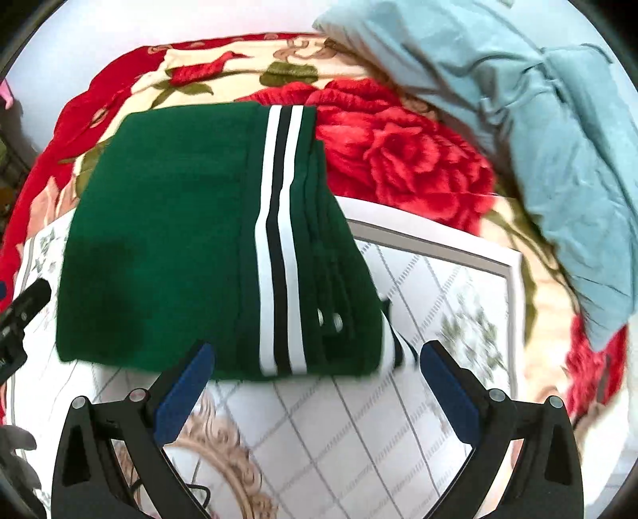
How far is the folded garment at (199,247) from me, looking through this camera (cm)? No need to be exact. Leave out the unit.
16
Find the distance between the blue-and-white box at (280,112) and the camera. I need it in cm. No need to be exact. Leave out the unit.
can't see any blue-and-white box
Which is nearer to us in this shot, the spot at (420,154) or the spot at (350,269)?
spot at (350,269)
